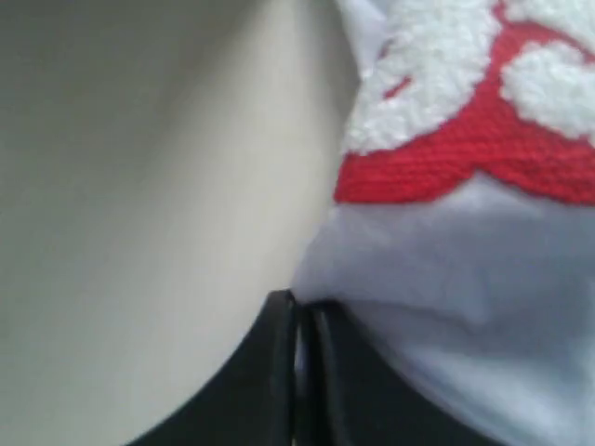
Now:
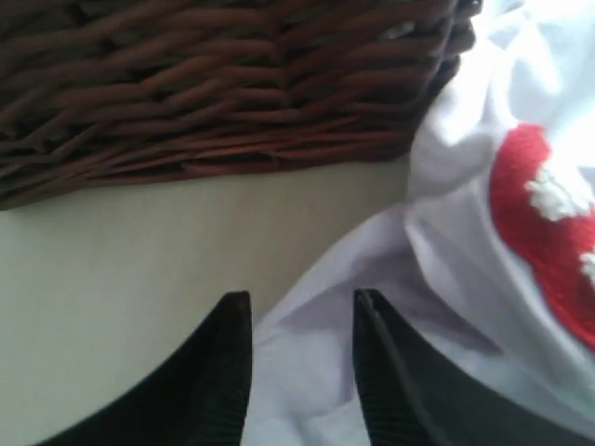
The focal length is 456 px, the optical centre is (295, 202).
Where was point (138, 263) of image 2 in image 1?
out of view
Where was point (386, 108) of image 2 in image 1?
out of view
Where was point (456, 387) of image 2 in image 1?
on the gripper
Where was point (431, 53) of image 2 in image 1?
out of view
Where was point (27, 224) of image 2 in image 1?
out of view
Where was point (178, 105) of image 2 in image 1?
out of view
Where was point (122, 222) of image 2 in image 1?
out of view
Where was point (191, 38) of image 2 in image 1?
out of view
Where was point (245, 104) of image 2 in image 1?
out of view
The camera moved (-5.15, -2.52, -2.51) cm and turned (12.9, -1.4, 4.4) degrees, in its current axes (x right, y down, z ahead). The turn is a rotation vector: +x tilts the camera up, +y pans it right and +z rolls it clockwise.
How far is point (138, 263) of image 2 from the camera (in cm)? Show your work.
Match in image 1: out of view, so can't triangulate
Depth by eye ≈ 20.4 cm
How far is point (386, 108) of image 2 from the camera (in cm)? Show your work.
Match in image 1: out of view, so can't triangulate
Depth by eye ≈ 16.5 cm
